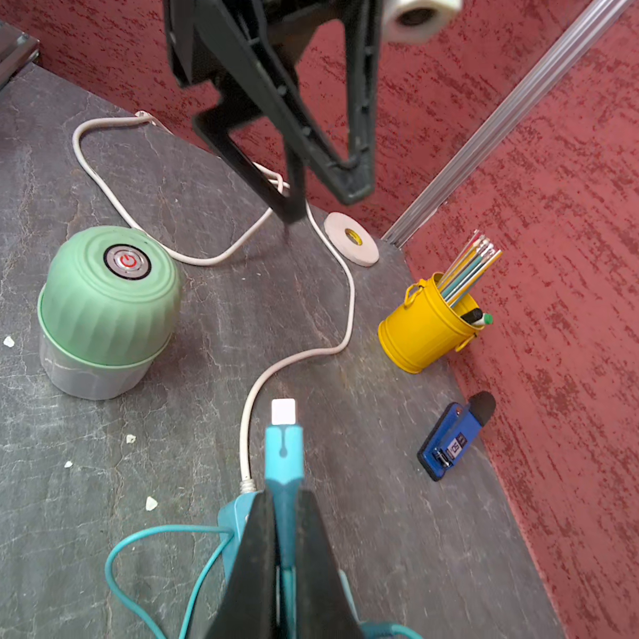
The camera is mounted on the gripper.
Relative position in the image: is the meat grinder right or left of the teal charging plug? -> Left.
Would you say the teal charging plug is farther from the viewer than the meat grinder, or closer to the viewer? -> Closer.
is the meat grinder down or up from the teal charging plug in the photo? one word answer -> Up.
